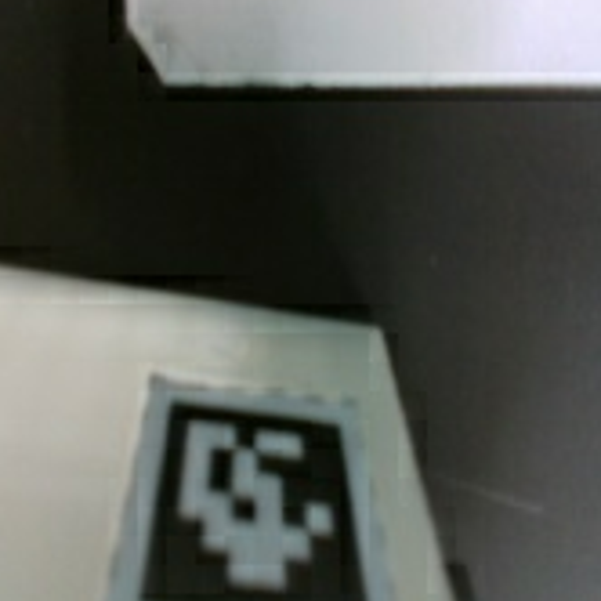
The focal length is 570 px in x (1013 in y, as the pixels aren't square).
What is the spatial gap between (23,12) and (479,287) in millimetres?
67

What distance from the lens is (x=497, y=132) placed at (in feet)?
0.265

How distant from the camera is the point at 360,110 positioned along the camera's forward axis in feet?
0.259

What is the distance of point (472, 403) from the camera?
0.090 m

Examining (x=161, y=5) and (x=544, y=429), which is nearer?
(x=161, y=5)

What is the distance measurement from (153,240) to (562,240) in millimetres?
60

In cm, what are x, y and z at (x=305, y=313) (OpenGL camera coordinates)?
(0.1, -0.1, -8.5)

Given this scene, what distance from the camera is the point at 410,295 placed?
0.085 metres

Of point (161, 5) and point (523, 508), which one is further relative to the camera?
point (523, 508)

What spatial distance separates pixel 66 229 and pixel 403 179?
0.048 meters

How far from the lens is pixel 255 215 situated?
82 mm

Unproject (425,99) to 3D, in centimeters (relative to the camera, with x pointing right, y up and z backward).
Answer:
(1.7, 1.6, -7.9)

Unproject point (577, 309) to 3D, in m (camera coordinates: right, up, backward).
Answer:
(0.042, -0.001, -0.087)

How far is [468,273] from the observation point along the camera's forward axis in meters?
0.085

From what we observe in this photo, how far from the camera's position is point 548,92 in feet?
0.262

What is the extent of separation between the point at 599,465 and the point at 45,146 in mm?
89

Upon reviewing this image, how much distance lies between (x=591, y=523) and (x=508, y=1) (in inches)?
2.06

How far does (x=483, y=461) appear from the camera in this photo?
92mm

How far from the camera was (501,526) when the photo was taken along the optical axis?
3.73 inches
